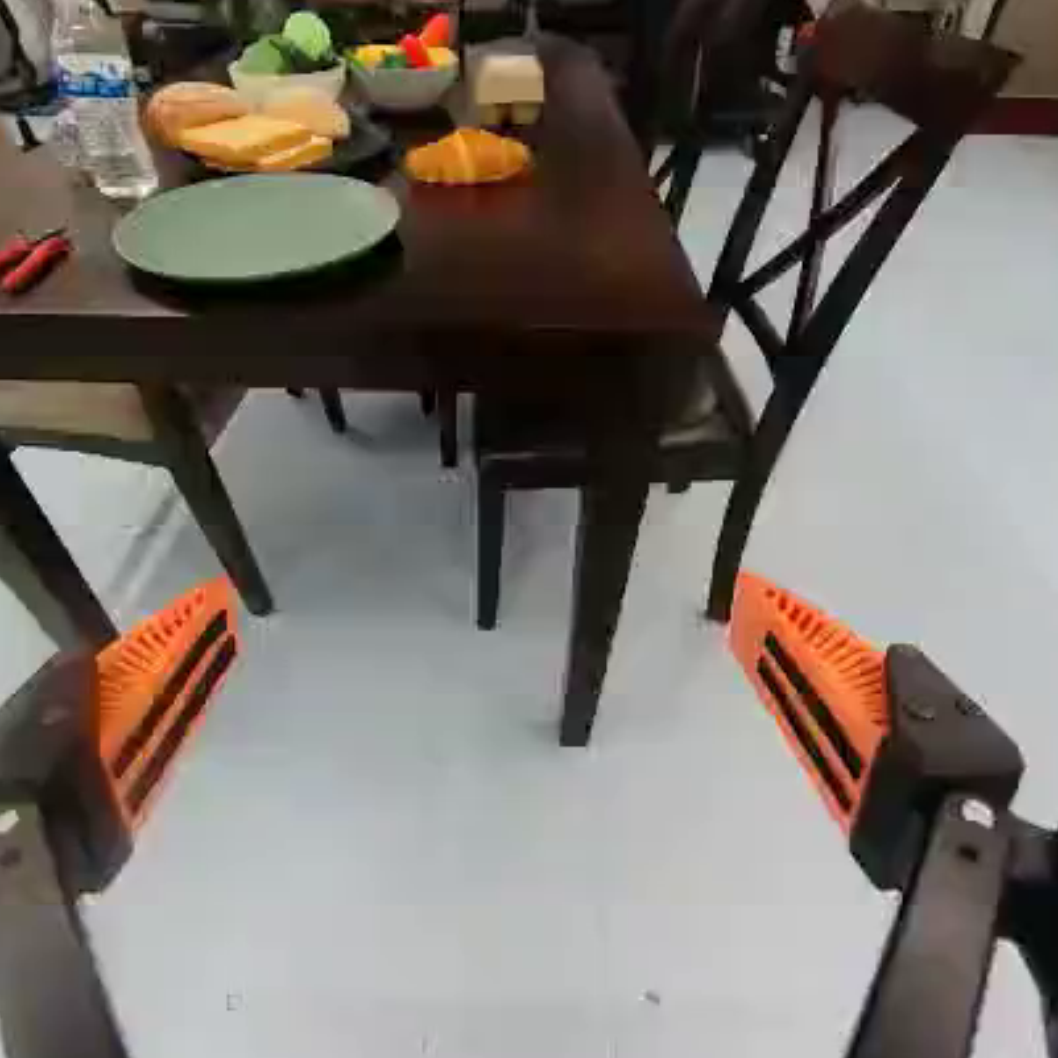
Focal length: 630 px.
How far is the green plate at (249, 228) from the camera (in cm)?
54.1
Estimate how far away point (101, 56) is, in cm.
57.7
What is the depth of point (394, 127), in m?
0.867
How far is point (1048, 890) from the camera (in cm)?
9.9
